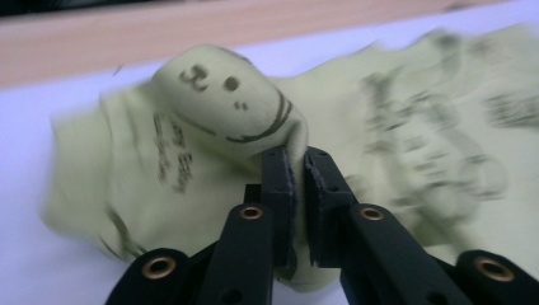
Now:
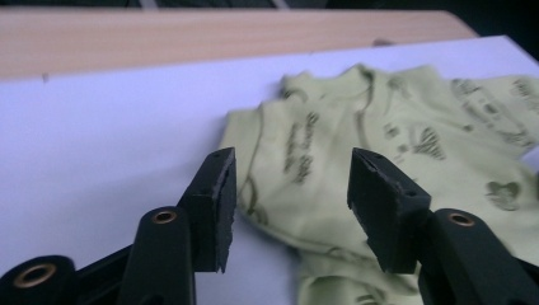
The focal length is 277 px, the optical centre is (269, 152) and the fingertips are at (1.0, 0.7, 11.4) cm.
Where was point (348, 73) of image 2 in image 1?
[421, 42]
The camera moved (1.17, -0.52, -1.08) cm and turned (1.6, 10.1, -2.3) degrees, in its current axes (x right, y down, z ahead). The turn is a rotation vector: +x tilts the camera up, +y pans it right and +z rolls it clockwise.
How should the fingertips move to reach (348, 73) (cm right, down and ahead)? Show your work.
Same point in image 1: (421, 42)
Lens distortion: small
With the camera's turn undone = (421, 42) rotated by (-1.6, -10.1, 2.3) degrees = (365, 63)
Parallax in x = 365 - 348 = 17 px
Pixels from centre = 365 - 269 = 96 px
Depth = (focal length × move right - pixels from centre × move ahead) / parallax = (277 × 1.17 - 96 × (-1.08)) / 17 = (324.09 - (-103.68)) / 17 = 427.77 / 17 = 25.2 cm
Right of the camera = (x - centre x) × depth / focal length = (348 - 269) × 25.2 / 277 = 7.2 cm
Down from the camera = (y - centre y) × depth / focal length = (73 - 152) × 25.2 / 277 = -7.2 cm
From the fingertips = (right, down, depth) - fingertips = (7.2, -7.2, 25.2) - (1.0, 0.7, 11.4) = (6.2, -7.9, 13.8) cm
Between the fingers? no
